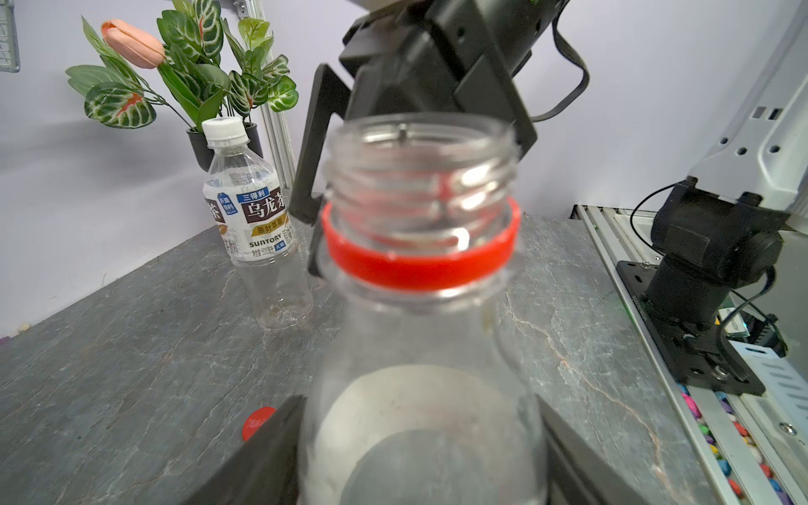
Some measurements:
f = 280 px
### Vertical misalignment, gripper frame, to the shorter bottle seen at (242, 190): how much and which way (metres)? Just the number. Count down as positive.
-0.019

### Aligning with the white cap. Lateral correction? Vertical correction (metres)? Just the number. Positive means right and down.
(-0.152, -0.061)

### Depth estimate for the white cap, please. Give it in metres. Just the number.
0.237

### How much left-right adjustment before the fingers are lined up with the shorter bottle seen at (242, 190) (metres)? Just the number. Use signs: + is right.
-0.144

### Would moving the gripper 0.1 m in its pointing direction leave it still before the shorter bottle seen at (242, 190)? Reply YES or NO.
YES

